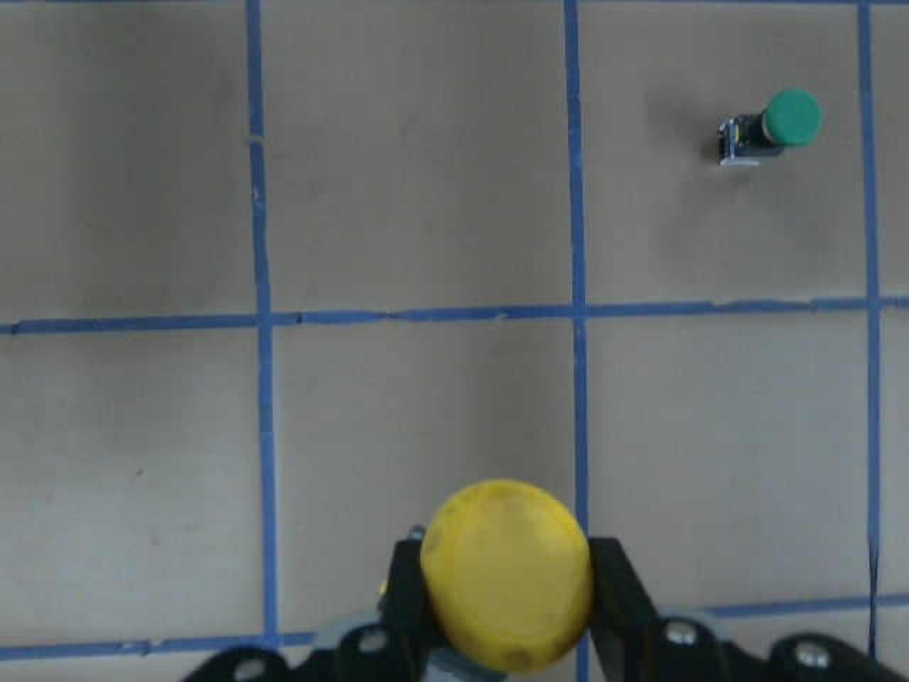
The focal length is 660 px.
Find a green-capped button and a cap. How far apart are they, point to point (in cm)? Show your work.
Green-capped button: pixel (774, 127), depth ≈ 44.1 cm
Cap: pixel (507, 567), depth ≈ 13.9 cm
Offset in the image plane ≈ 27.7 cm
Depth offset = 44.1 − 13.9 = 30.2 cm
Straight-line distance = √(offset in the image plane² + depth offset²) = √(27.7² + 30.2²) = 41.0 cm
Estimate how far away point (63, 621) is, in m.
0.49
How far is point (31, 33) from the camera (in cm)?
47.6
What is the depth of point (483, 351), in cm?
50.5
